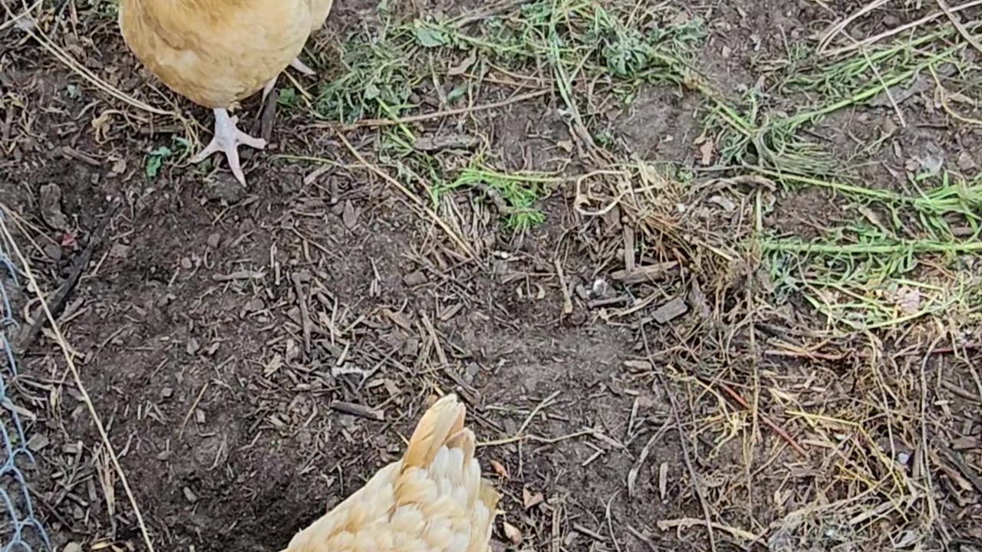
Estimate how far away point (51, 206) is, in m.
2.686
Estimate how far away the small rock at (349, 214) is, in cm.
269.5
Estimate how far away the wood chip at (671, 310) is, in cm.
257.4
